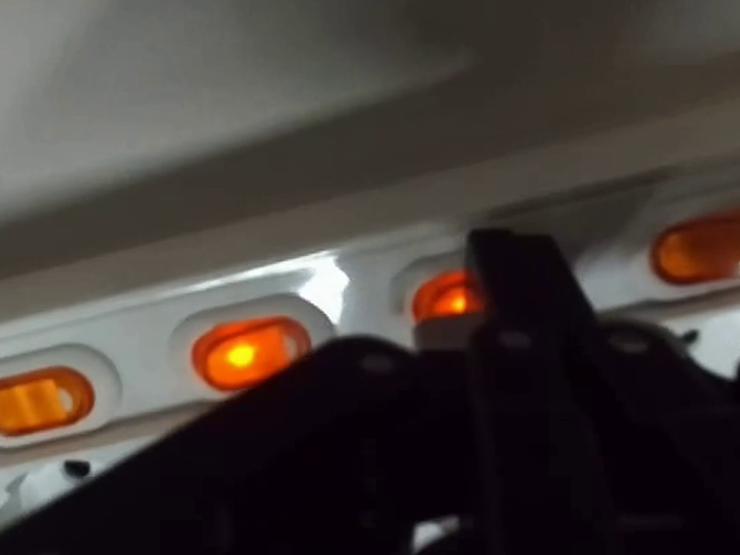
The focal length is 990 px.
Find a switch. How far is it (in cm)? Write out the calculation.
Location: (720, 245)
Edge pixels: (710, 214), (724, 281)
Size in the image = √((724 − 710)² + (281 − 214)²) = 68 px
True size ≈ 1.2 cm
Depth = focal length × true size ÷ size in the image = 990 × 1.2 ÷ 68 = 17.5 cm
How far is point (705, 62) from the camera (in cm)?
19.9
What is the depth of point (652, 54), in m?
0.20
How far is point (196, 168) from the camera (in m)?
0.21
